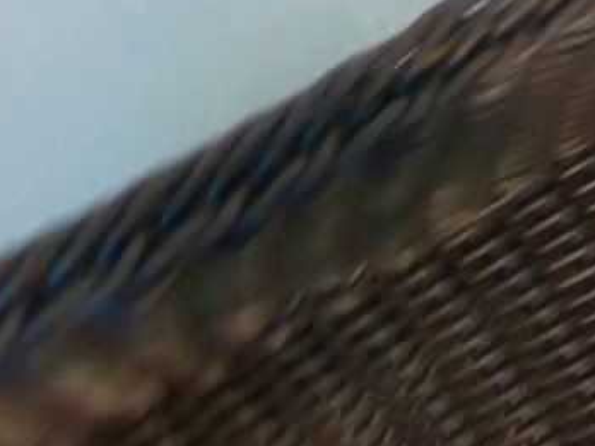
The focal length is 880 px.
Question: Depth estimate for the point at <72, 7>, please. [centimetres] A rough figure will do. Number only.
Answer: 23

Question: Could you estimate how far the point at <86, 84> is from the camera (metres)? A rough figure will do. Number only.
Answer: 0.22

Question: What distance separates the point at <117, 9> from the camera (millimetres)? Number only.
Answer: 227

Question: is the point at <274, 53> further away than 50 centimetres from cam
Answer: No.

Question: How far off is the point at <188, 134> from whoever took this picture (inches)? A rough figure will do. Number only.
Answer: 9

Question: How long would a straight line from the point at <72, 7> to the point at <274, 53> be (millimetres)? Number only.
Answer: 51

